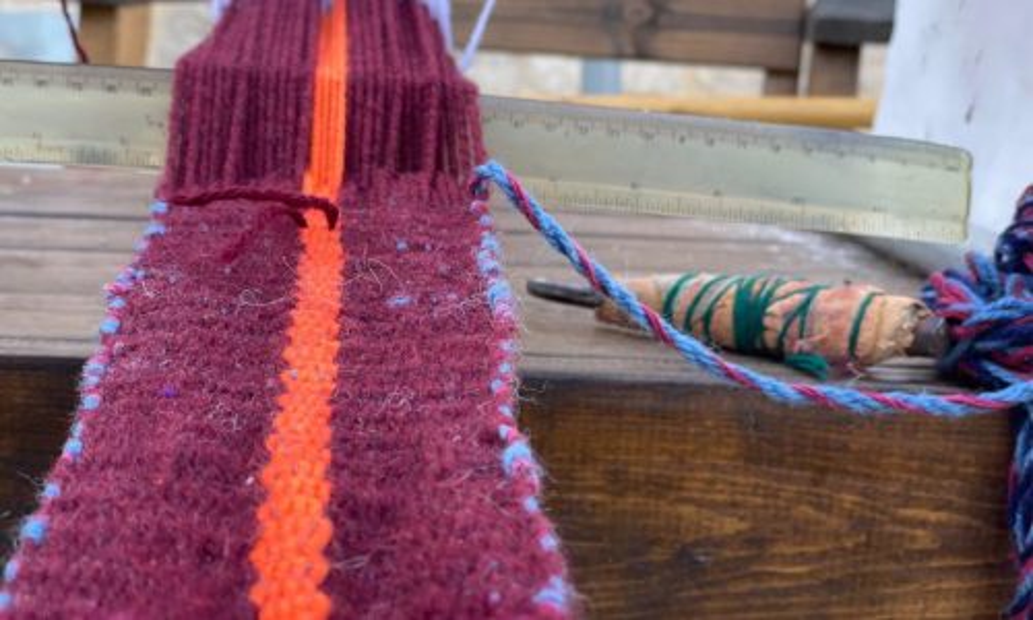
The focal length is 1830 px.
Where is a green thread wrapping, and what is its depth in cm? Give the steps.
Location: (757, 313)
Edges: (668, 292), (856, 339)
Size in the image = √((856 - 668)² + (339 - 292)²) = 194 px
Actual size ≈ 6.3 cm
Depth = focal length × actual size / size in the image = 1830 × 6.3 / 194 = 59.4 cm
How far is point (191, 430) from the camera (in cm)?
47.4
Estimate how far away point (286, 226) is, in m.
0.56
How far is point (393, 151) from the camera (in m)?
0.60
